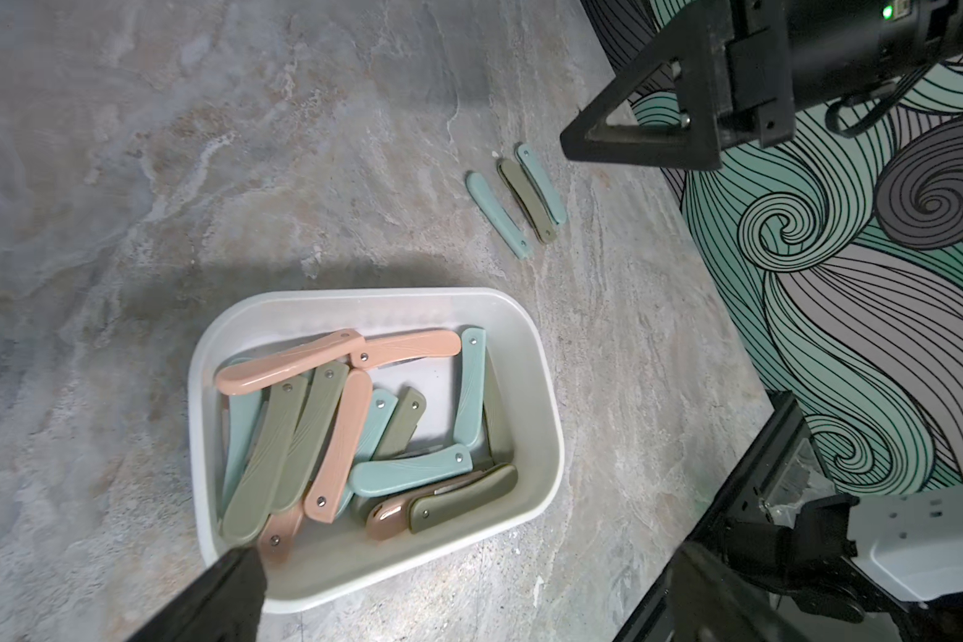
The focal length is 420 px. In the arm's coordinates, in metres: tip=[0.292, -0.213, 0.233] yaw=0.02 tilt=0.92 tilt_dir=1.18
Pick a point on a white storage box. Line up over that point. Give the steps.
White storage box: at (339, 561)
Where the gripper would land: (312, 517)
Error right in the image: about 0.016 m
Error up in the image: about -0.023 m
Image right, in the arm's axes = (cos(yaw), sin(yaw)) = (cos(0.02), sin(0.02)) = (1.000, 0.020)
Image up, in the arm's axes = (-sin(yaw), cos(yaw)) = (-0.020, 1.000)
Move = error right * image right + error up * image up = 0.016 * (1.000, 0.020) + (-0.023) * (-0.020, 1.000) = (0.016, -0.023) m
New position = tip + move = (0.292, -0.213) + (0.016, -0.023) = (0.308, -0.236) m
Length of the move = sqrt(0.016^2 + (-0.023)^2) = 0.028 m
Lined up to begin with (within 0.02 m)? 0.028 >= 0.02, so no
